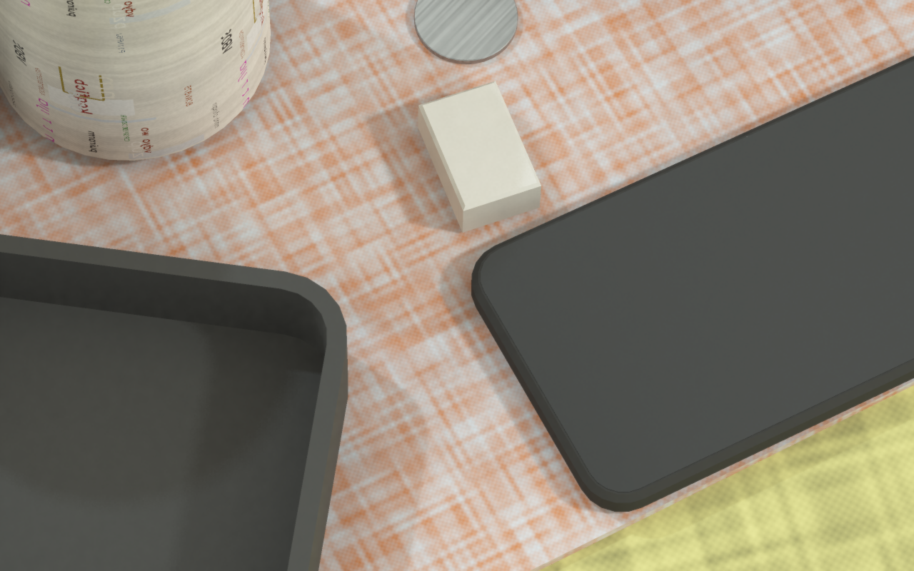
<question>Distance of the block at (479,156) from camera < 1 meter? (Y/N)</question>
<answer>Y</answer>
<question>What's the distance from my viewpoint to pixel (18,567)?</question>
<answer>around 0.784 meters</answer>
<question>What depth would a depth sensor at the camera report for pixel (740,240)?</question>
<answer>around 0.818 meters</answer>
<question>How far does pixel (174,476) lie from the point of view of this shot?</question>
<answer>around 0.794 meters</answer>
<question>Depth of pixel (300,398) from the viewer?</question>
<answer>around 0.804 meters</answer>
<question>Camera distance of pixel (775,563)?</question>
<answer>around 0.793 meters</answer>
